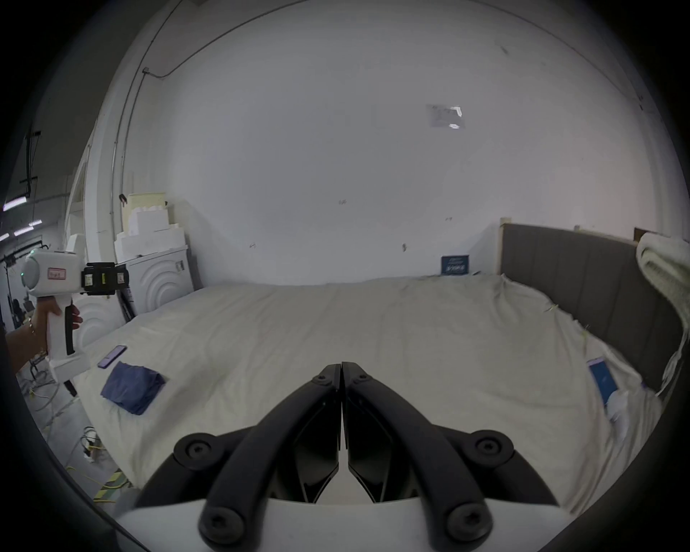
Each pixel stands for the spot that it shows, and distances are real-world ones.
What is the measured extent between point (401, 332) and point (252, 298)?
0.795m

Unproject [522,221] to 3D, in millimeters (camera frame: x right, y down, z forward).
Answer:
(1107, -347, 933)

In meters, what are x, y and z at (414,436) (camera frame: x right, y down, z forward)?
(0.021, 0.049, 0.048)

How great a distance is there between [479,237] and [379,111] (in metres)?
0.947

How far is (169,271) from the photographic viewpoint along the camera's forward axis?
1104 mm

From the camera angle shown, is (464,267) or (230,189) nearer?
(464,267)

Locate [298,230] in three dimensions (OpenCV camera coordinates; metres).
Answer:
(-0.288, -0.282, 1.212)

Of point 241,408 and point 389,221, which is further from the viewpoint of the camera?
point 389,221

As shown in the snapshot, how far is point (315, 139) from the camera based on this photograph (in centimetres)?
104.4

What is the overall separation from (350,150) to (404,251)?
664 mm

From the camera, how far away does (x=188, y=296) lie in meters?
1.072

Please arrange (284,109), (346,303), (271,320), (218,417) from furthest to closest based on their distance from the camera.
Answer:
(284,109) → (346,303) → (271,320) → (218,417)

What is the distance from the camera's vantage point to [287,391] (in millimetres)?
393

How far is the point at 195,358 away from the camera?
490mm

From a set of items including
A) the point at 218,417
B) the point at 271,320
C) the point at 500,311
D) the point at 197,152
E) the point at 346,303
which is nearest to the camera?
the point at 218,417

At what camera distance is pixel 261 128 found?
1.062m

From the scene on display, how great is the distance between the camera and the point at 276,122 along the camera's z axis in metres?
1.040

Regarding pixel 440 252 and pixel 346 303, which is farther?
pixel 440 252

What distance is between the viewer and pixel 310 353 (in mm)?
530

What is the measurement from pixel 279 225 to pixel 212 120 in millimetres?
1137

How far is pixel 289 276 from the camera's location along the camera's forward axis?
1299mm

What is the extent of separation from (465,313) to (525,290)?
0.334 metres
